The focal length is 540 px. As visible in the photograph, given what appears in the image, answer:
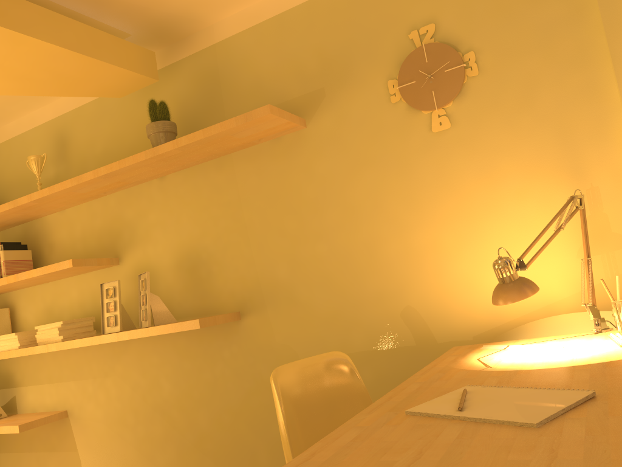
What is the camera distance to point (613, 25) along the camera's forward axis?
1.81 metres

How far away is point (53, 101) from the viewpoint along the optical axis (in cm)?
326

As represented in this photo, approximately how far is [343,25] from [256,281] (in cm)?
122

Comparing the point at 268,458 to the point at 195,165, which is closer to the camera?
the point at 268,458

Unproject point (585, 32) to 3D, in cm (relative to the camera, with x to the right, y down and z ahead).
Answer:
(97, -71, 190)

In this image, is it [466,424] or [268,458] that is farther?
[268,458]

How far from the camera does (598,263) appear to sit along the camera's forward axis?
1.87m

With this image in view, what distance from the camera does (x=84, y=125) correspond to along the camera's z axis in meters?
3.12

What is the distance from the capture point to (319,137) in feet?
7.86

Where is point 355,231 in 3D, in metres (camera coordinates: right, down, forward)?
(0.19, -0.01, 2.30)

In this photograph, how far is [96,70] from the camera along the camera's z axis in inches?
96.1

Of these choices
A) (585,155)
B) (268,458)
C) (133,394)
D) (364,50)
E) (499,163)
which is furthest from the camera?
(133,394)

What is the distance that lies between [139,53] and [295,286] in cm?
133

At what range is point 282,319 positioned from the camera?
97.1 inches

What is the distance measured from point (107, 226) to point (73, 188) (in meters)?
0.33

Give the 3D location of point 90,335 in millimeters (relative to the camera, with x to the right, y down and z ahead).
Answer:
(-1188, 549, 2907)

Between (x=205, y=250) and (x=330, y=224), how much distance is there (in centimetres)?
70

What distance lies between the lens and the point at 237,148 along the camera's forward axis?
8.41 ft

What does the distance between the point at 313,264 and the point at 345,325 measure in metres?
0.30

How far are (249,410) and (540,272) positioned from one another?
1.44 meters

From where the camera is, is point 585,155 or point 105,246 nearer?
point 585,155

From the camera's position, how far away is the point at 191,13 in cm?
256

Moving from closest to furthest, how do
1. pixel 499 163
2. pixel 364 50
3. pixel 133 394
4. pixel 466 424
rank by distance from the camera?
pixel 466 424 < pixel 499 163 < pixel 364 50 < pixel 133 394
